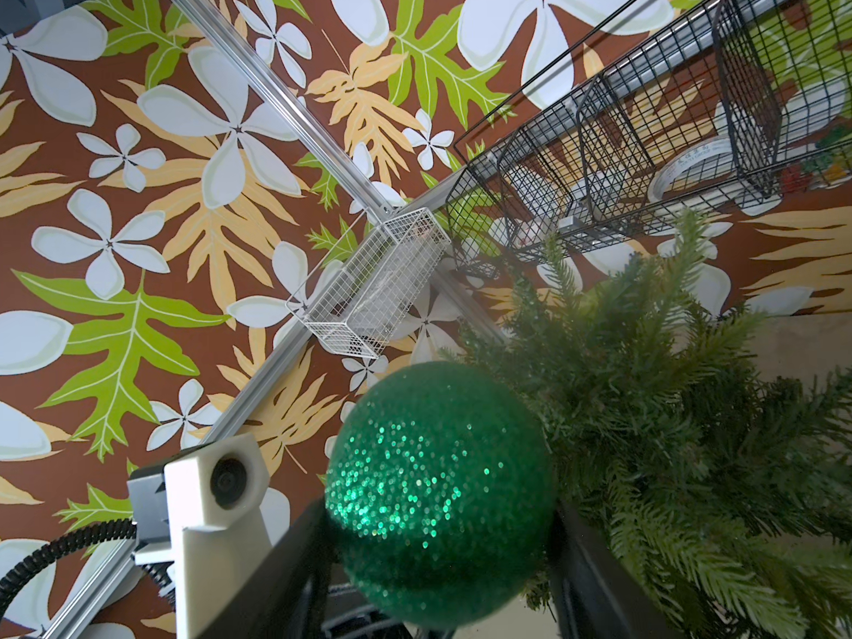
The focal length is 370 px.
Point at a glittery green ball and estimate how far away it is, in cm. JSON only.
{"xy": [440, 490], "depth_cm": 7.9}
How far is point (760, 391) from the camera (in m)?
0.244
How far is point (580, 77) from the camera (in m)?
0.427
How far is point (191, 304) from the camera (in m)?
0.580
